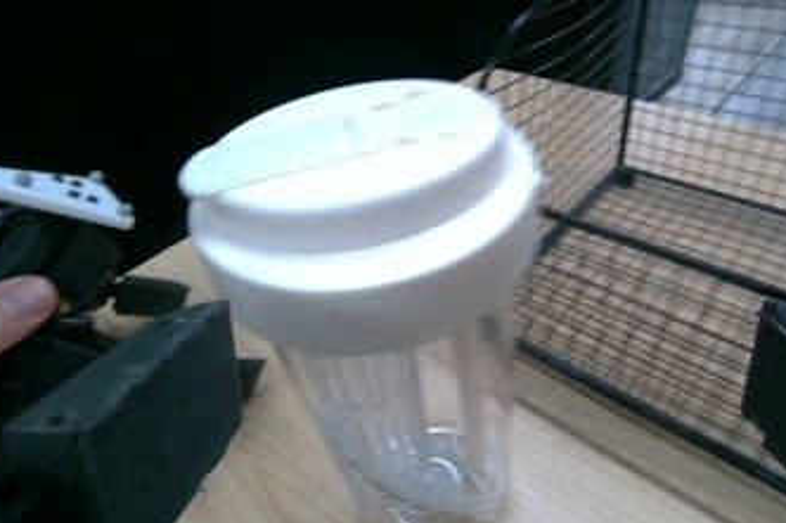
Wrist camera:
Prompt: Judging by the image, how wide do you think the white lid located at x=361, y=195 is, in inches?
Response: Maybe 3.1 inches.

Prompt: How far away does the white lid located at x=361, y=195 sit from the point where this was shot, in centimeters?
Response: Looks like 10.3 centimeters.

